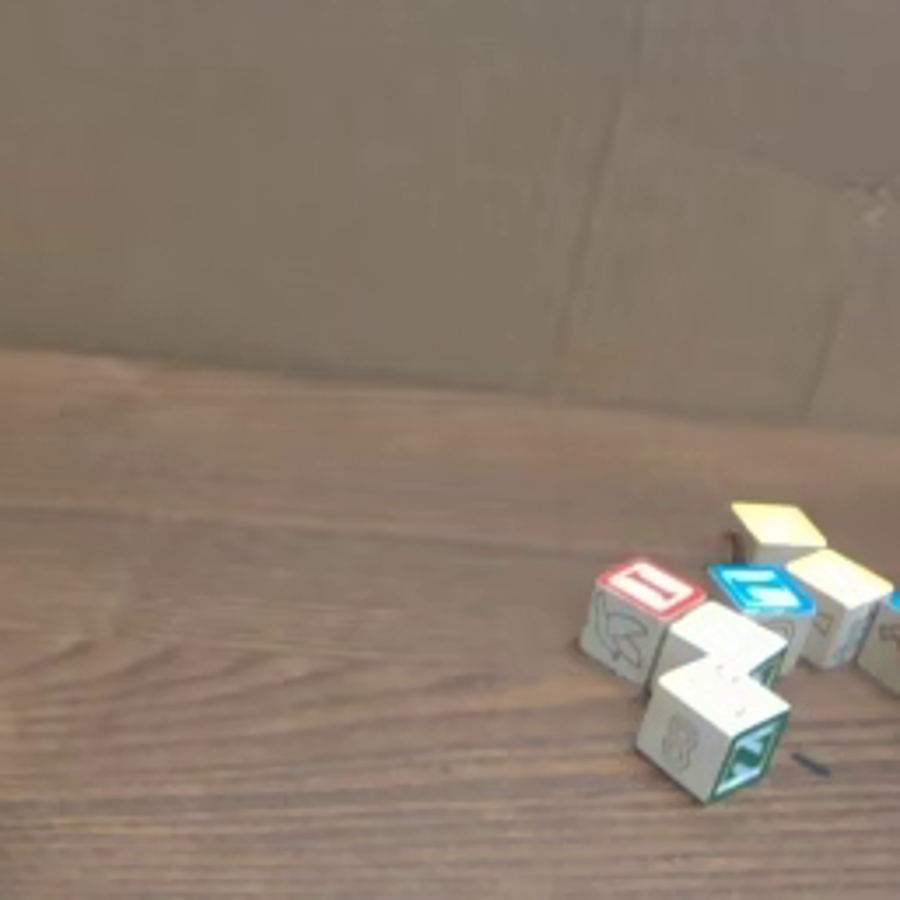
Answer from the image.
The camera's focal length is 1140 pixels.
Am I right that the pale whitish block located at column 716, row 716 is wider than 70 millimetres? No
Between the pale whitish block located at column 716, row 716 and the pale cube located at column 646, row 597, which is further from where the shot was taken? pale cube
